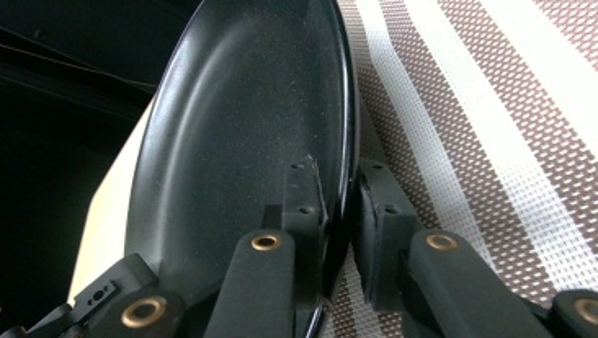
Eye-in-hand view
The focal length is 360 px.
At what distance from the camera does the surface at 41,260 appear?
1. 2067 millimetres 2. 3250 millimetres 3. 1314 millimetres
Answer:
3
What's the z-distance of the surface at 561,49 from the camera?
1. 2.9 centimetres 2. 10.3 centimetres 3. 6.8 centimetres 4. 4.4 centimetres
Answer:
2
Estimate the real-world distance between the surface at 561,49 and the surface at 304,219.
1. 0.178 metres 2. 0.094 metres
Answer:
2
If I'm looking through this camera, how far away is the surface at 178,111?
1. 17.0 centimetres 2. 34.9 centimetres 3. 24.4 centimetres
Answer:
3
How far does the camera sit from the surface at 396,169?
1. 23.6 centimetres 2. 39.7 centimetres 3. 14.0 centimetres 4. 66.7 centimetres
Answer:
3
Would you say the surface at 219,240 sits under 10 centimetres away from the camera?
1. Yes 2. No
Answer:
2
